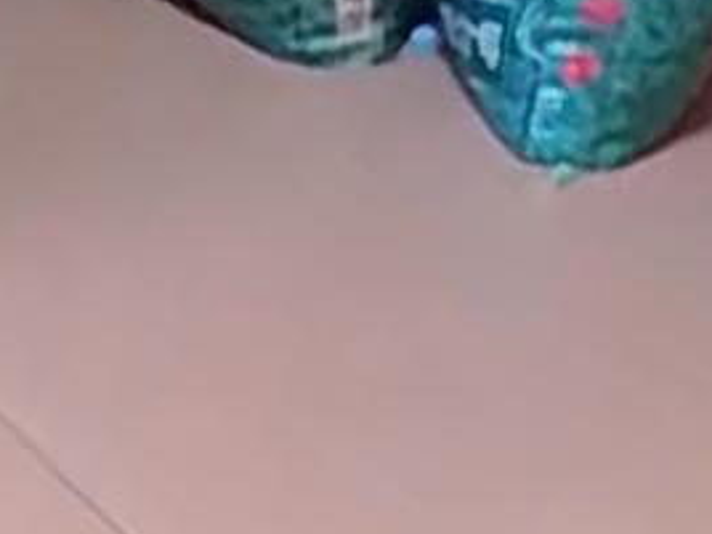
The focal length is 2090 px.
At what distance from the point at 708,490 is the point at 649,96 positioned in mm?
317

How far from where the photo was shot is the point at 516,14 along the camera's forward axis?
1577 millimetres

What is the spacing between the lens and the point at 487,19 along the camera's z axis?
1600 mm

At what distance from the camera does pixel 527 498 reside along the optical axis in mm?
1831

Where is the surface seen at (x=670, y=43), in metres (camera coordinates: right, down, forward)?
(0.247, -0.175, 1.628)

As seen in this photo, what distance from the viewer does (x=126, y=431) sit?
6.750 ft

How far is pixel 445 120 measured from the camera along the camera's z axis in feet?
5.723

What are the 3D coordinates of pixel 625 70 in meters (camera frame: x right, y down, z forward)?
(0.213, -0.155, 1.641)

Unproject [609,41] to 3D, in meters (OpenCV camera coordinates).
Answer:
(0.198, -0.176, 1.624)

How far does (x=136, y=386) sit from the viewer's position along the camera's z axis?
6.706 ft

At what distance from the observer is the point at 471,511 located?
190.4 centimetres

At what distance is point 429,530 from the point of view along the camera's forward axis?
195.4cm

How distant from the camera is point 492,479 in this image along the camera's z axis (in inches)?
73.72
